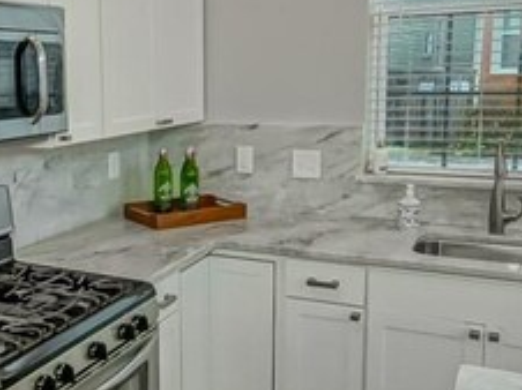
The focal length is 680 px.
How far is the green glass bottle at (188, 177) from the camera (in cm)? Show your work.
Edges: (189, 146), (189, 209)
Physical span ~ 28.8 cm
Span in pixels = 209 - 146 = 63 px
Depth = focal length * physical span / span in pixels = 680 * 28.8 / 63 = 310.9 cm
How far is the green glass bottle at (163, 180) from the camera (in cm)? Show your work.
Edges: (165, 148), (163, 212)
Physical span ~ 28.7 cm
Span in pixels = sqrt((165 - 163)**2 + (212 - 148)**2) = 64 px
Depth = focal length * physical span / span in pixels = 680 * 28.7 / 64 = 304.9 cm
